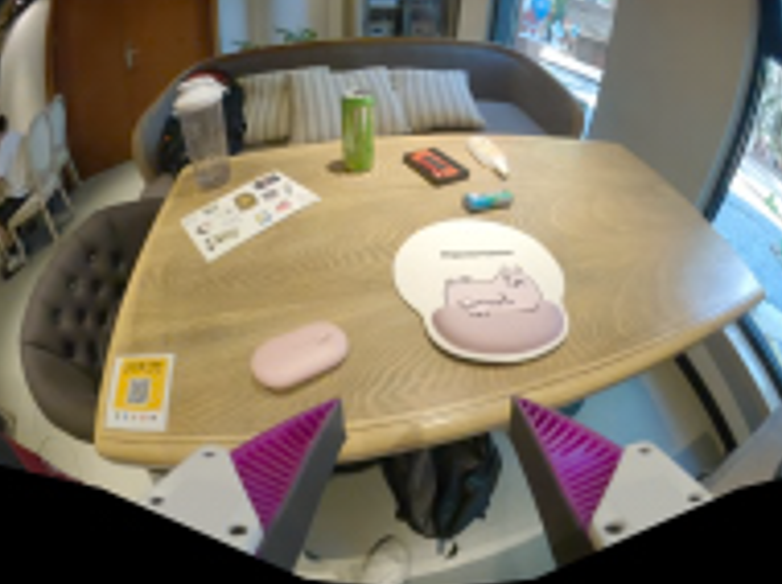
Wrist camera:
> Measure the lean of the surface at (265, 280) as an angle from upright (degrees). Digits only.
90
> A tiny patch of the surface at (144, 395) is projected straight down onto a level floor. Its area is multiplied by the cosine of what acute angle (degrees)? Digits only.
1
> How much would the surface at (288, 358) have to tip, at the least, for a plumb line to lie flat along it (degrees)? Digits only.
89
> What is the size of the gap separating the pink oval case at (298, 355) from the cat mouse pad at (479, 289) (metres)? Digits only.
0.086
